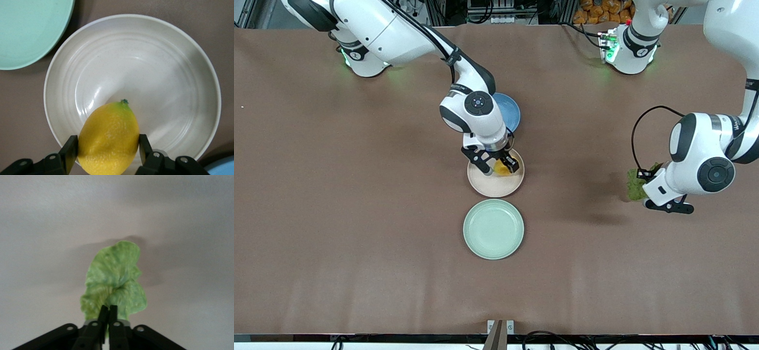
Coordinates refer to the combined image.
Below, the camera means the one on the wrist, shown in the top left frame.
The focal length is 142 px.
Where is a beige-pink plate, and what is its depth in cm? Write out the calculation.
Pixel: (164, 72)
Edge pixels: (46, 74), (220, 94)
Size in the image = √((220 − 46)² + (94 − 74)²) = 175 px
True size ≈ 18.4 cm
Depth = focal length × true size / size in the image = 142 × 18.4 / 175 = 14.9 cm
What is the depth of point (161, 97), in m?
0.16
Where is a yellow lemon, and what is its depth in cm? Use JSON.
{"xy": [110, 140], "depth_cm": 12.2}
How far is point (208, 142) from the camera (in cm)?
14.4
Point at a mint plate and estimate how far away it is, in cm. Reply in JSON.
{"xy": [29, 29], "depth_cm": 18.0}
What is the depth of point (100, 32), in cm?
15.2
